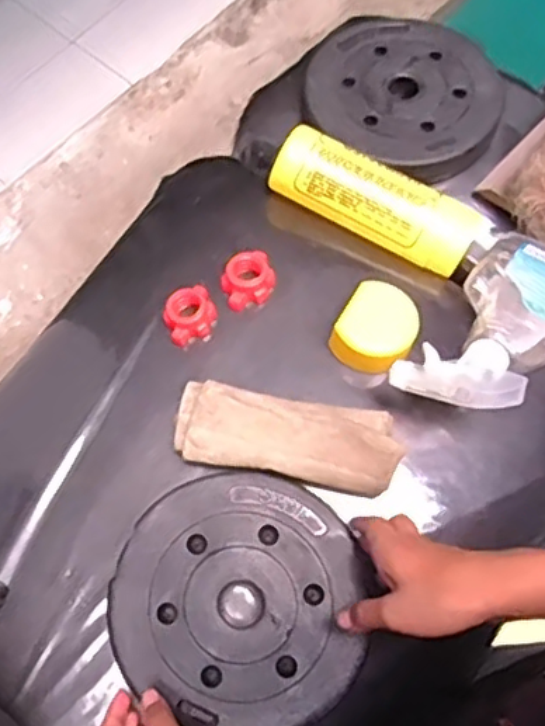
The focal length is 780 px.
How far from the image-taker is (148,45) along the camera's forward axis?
6.181 ft

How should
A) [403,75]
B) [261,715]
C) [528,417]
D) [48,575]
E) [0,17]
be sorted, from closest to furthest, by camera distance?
[261,715], [48,575], [528,417], [403,75], [0,17]

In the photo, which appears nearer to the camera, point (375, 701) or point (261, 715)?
point (261, 715)

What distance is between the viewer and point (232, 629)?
0.536 metres

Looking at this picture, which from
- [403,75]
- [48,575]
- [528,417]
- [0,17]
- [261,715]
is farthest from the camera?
[0,17]

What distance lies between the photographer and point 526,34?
1.649 meters

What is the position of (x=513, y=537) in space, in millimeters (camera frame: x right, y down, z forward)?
(184, 134, 607)

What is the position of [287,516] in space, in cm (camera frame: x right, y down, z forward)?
(1.0, 10.9, 55.7)

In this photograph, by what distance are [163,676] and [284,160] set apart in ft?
1.395

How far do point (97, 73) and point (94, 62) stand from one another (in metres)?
0.030

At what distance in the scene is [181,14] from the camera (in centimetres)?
190.7

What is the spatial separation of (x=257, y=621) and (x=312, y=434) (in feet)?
0.442

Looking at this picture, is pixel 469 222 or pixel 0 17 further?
pixel 0 17

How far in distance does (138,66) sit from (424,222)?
4.578ft

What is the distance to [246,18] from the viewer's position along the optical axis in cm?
157.6

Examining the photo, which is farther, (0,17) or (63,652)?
(0,17)

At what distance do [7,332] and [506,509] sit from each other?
92.6 cm

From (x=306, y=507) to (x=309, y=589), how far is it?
56 mm

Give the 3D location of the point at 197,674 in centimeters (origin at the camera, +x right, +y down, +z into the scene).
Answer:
(-5.1, 21.1, 52.4)

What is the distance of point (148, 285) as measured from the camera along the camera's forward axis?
26.20 inches

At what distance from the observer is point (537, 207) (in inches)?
26.43

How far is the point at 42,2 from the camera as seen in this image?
6.430 ft

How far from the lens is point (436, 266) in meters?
0.677
